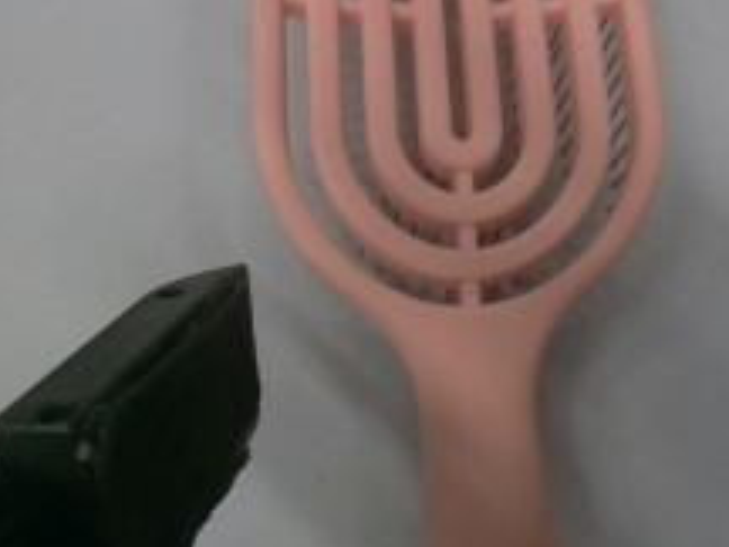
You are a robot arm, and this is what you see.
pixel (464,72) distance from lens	13.2 cm
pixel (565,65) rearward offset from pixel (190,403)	5.1 cm
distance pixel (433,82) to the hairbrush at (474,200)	2.3 cm
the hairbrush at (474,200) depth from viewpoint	12.6 cm
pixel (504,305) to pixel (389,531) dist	5.0 cm
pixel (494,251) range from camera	12.6 cm
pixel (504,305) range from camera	12.5 cm
